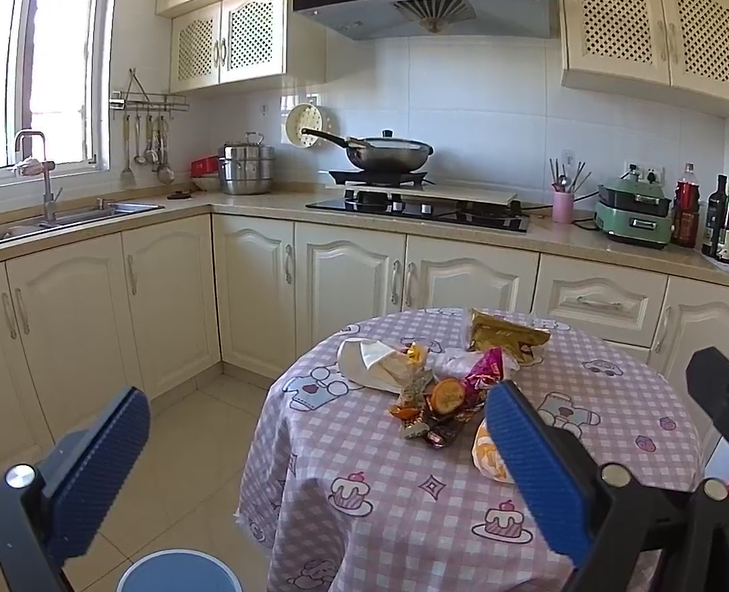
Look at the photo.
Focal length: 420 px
Can you tell how far the spot at pixel column 406, row 350 is from the camera? (in m) Answer in JSON.
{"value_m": 0.64}

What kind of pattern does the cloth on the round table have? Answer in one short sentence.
It has a pale purple and white check with cartoon pictures such as cakes printed on it.

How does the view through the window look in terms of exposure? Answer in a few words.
Overexposed, mostly washed-out white

Relative to the camera, is the wok at column 390, row 153 farther off than the spot at pixel column 187, row 526? Answer in JSON.
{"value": true}

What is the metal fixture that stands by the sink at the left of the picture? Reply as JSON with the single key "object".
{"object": "faucet"}

